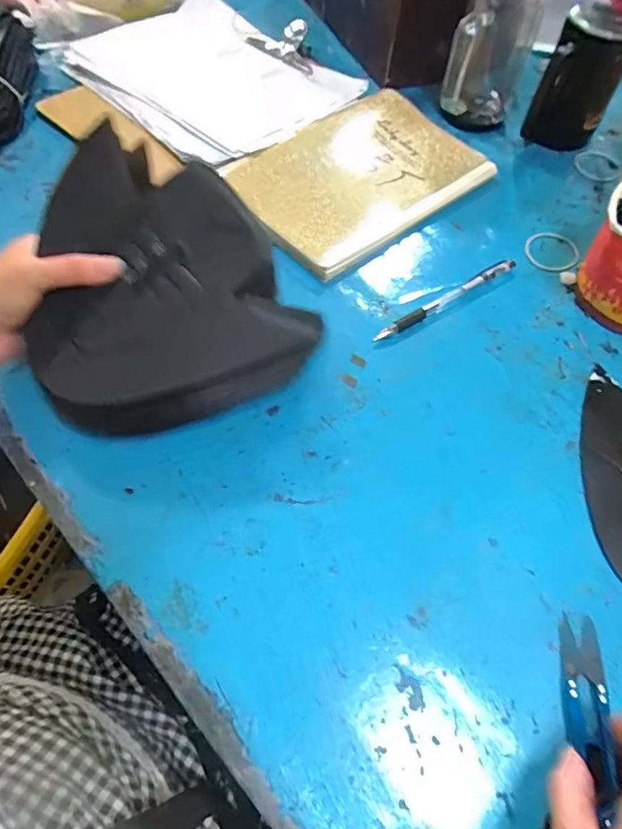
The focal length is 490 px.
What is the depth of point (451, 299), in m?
0.42
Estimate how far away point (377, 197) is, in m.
0.49
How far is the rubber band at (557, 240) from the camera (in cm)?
46.9
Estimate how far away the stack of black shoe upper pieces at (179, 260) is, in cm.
34.9
